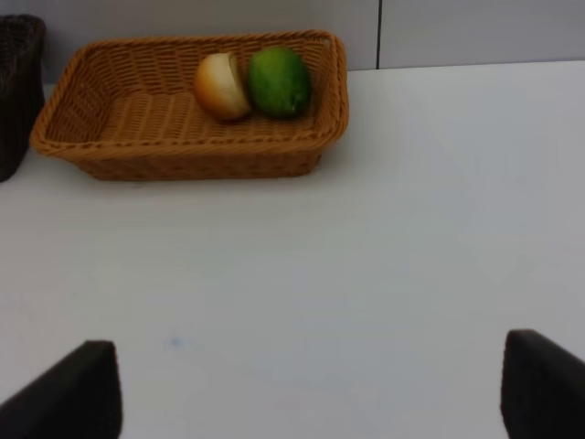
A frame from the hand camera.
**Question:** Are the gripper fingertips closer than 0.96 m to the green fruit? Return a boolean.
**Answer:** True

